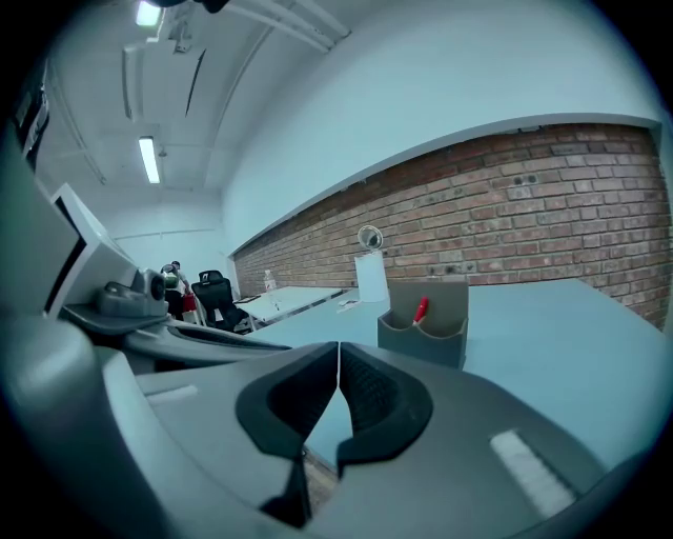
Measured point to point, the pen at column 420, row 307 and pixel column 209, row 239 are 4.09 m apart.
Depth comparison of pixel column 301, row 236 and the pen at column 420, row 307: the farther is pixel column 301, row 236.
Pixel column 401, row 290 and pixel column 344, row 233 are 0.79 m apart.
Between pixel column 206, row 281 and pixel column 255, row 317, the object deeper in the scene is pixel column 206, row 281.
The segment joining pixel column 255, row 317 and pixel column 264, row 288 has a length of 1.50 m.
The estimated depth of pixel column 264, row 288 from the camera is 2.15 m.
